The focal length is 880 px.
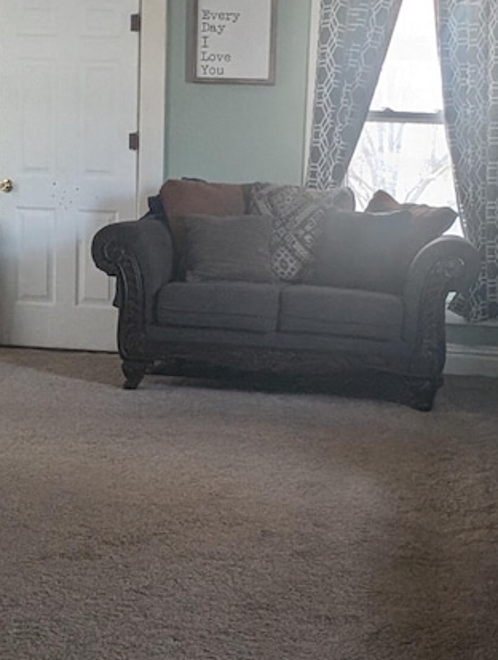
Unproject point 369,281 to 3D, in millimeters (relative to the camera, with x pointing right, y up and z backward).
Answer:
(546, 220, -3945)

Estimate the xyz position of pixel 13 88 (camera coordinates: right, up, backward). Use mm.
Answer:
(-1237, 1288, -4832)

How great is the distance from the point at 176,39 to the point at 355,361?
2059mm

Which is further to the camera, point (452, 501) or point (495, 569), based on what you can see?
point (452, 501)

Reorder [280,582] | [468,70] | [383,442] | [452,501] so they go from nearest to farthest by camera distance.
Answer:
[280,582]
[452,501]
[383,442]
[468,70]

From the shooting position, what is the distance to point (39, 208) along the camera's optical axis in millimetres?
4899

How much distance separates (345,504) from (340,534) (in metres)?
0.23

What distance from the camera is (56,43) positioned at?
187 inches

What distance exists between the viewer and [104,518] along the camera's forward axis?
94.6 inches

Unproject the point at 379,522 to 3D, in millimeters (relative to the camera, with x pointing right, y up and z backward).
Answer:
(356, -522, -2391)

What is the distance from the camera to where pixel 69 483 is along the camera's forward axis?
106 inches

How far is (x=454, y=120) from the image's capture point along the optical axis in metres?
4.35

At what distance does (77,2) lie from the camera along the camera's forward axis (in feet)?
15.4

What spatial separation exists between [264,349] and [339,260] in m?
0.57

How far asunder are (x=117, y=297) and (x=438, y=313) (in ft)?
4.56

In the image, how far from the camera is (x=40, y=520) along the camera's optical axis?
2390 mm

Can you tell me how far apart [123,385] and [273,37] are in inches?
76.6

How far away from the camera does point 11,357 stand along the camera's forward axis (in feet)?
15.3

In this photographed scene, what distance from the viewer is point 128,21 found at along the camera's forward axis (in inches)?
183

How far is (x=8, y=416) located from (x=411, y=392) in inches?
63.4

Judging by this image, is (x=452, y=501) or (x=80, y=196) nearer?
(x=452, y=501)

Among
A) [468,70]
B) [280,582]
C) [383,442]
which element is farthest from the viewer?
[468,70]
